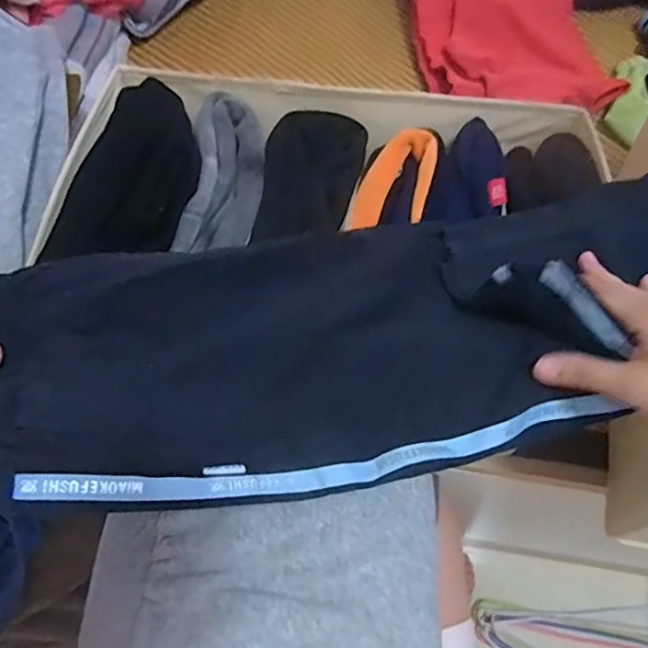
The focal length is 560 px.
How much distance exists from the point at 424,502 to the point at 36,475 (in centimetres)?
25.9

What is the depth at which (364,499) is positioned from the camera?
389mm

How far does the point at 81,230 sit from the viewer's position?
0.420 meters

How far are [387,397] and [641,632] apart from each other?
66.3 centimetres

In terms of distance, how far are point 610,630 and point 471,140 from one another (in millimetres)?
678

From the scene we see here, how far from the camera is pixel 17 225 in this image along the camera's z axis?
0.496 meters

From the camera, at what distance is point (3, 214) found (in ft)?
1.599

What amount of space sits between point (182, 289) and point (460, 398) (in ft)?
0.607

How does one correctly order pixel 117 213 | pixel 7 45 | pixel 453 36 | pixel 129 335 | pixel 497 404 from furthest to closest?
pixel 453 36
pixel 7 45
pixel 117 213
pixel 497 404
pixel 129 335

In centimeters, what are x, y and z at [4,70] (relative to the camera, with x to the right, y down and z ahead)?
(-25.8, -19.9, 48.3)

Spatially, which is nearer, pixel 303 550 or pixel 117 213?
pixel 303 550

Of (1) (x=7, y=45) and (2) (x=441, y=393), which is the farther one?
(1) (x=7, y=45)

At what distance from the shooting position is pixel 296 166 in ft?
1.602

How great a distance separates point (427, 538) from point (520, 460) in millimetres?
176

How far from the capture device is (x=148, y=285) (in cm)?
32.6

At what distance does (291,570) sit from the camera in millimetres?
370

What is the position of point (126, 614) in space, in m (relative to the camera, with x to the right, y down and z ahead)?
(-0.135, 0.199, 0.357)

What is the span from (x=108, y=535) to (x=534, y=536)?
2.046ft

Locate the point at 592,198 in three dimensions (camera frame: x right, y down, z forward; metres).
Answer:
(0.201, -0.090, 0.433)

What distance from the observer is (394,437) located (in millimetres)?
343

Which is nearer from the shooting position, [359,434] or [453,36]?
[359,434]

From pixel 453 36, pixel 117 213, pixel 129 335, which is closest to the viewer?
pixel 129 335

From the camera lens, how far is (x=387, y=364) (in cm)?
36.4
